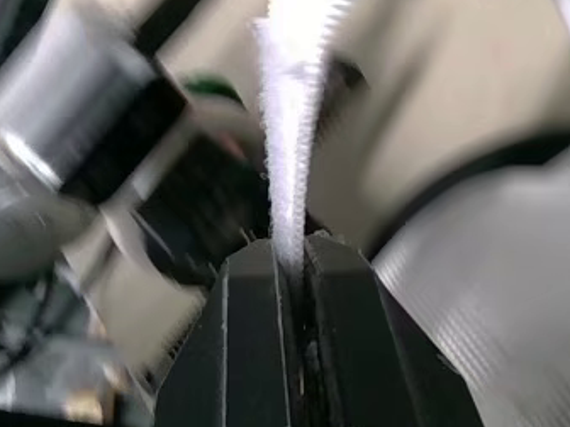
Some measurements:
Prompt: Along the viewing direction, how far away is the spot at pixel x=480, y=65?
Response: roughly 22.0cm

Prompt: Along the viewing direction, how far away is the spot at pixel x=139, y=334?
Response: roughly 32.4cm

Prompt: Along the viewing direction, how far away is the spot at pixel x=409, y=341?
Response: roughly 7.3cm

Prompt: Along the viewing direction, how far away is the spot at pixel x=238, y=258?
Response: roughly 8.7cm

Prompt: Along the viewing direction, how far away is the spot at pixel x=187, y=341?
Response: roughly 7.3cm

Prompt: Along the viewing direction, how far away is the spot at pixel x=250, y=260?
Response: roughly 8.6cm

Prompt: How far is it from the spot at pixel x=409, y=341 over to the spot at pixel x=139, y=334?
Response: roughly 26.9cm

